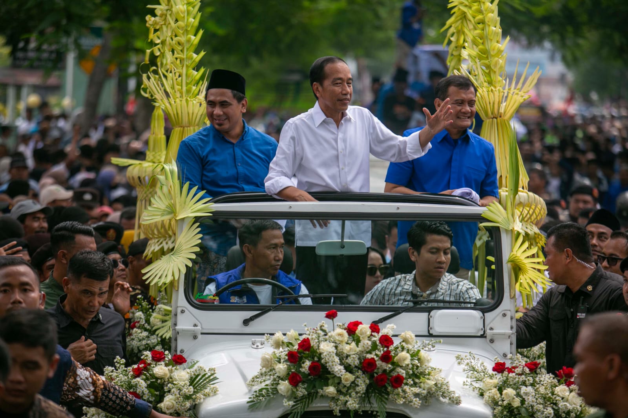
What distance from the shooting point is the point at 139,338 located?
1059cm

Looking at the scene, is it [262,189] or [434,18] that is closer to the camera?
[262,189]

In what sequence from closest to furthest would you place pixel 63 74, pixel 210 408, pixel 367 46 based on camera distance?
pixel 210 408
pixel 367 46
pixel 63 74

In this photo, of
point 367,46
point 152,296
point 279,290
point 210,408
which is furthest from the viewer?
point 367,46

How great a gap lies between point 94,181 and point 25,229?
280 inches

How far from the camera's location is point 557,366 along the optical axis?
1051 cm

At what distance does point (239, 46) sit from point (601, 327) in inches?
1103

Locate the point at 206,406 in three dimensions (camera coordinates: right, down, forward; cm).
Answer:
(-51, 95, 817)

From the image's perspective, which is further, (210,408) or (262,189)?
(262,189)

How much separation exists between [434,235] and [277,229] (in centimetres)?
91

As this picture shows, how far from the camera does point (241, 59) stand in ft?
118

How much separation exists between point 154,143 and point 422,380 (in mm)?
7546

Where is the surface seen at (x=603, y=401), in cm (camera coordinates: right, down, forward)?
(99, 66, 584)

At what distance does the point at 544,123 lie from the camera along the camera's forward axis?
74.3 metres

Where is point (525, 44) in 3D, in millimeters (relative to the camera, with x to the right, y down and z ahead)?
(5067, -3931, 40812)

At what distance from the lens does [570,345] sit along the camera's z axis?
10.4 metres

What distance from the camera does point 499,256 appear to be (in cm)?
975

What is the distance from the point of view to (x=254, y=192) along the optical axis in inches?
408

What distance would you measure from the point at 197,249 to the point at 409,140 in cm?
208

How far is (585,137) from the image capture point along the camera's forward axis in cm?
4791

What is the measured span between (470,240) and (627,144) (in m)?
31.8

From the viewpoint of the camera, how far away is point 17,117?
3063 inches

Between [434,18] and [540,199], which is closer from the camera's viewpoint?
[540,199]
